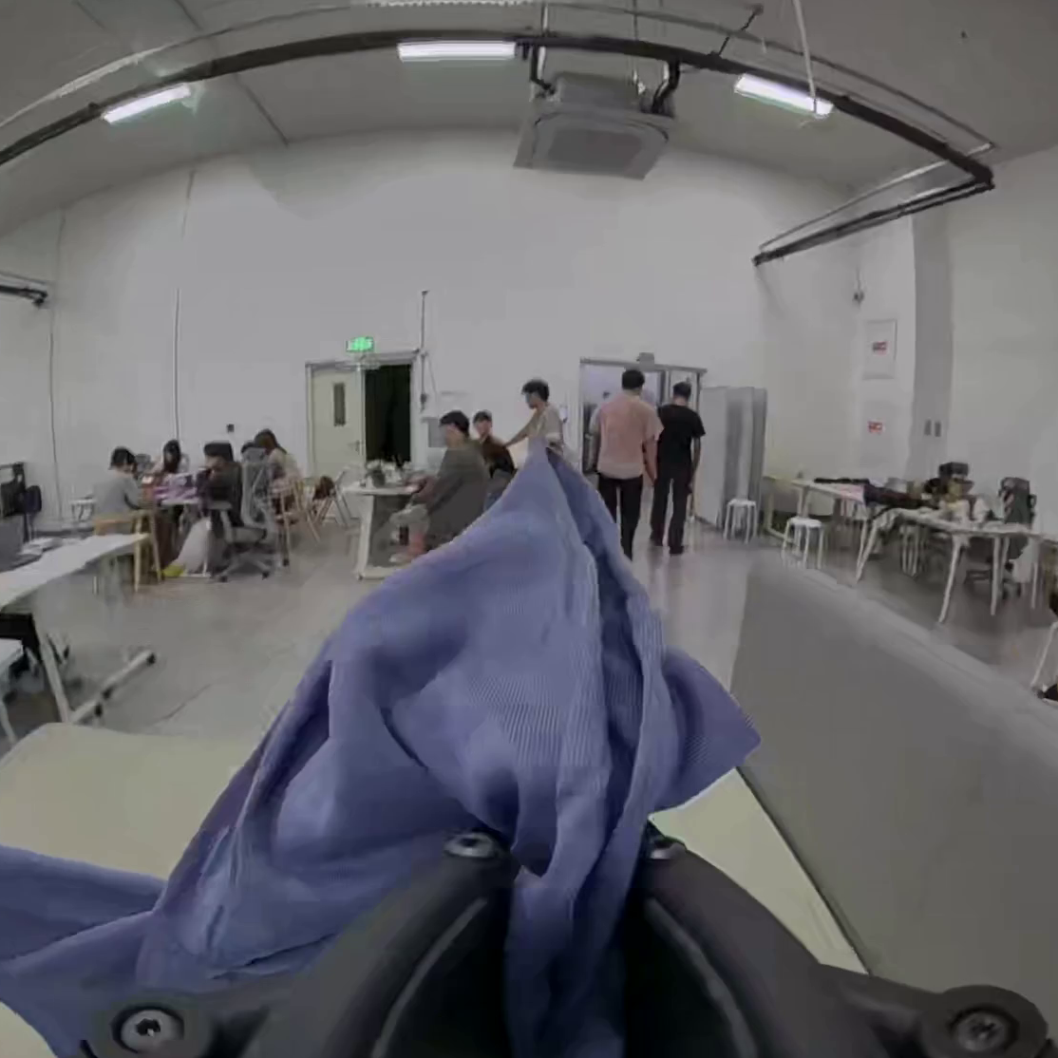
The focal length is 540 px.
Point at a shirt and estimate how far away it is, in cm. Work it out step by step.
Pixel: (630, 425)
Edges: (627, 393), (627, 478)
Size in pixels = 478 - 393 = 85 px
Actual size: about 77.3 cm
Distance from the camera = focal length * actual size / size in pixels = 540 * 77.3 / 85 = 491.1 cm
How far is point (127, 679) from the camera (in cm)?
229.5
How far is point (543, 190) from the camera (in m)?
5.76
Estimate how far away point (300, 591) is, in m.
3.94
